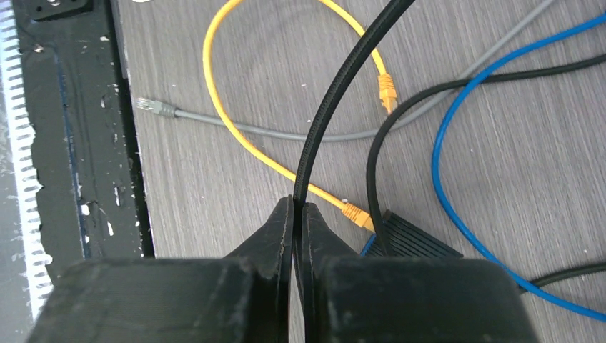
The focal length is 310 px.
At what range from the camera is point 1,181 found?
32.0 centimetres

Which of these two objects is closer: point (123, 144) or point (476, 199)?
point (476, 199)

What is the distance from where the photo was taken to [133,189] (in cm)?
30.6

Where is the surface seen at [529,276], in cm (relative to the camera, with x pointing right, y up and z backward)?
(19.0, -8.8, -25.9)

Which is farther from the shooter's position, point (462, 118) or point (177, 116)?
point (177, 116)

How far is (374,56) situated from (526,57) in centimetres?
13.3

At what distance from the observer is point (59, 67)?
0.320 meters

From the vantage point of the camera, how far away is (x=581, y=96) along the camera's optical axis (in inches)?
10.35

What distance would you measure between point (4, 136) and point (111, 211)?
0.146 meters

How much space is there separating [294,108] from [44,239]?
285 mm

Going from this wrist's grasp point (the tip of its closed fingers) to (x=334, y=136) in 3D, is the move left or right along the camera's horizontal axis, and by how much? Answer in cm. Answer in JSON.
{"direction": "right", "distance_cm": 3.0}

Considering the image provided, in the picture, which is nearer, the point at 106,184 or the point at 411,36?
the point at 411,36

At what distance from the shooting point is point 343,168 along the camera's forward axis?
28.3 cm

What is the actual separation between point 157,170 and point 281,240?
0.254 metres

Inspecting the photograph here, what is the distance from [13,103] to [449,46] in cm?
44.3

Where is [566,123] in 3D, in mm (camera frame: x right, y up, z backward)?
(225, 42, -263)

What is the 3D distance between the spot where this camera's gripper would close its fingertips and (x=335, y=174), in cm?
13.9

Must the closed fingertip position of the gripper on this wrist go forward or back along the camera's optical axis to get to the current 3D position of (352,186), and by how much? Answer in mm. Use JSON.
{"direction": "forward", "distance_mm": 132}

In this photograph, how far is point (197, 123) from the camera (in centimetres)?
30.3

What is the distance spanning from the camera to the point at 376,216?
0.249m

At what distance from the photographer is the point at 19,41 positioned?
1.072ft

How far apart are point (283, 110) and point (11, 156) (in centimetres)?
29.0

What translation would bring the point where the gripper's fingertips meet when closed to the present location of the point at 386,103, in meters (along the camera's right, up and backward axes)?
(0.075, 0.078, -0.121)

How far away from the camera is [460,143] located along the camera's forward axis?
0.272m

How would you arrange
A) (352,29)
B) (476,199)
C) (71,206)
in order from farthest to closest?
(71,206), (352,29), (476,199)

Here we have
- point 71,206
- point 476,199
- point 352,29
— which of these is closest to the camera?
point 476,199

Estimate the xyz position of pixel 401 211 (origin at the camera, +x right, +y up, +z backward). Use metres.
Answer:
(0.086, -0.035, -0.275)
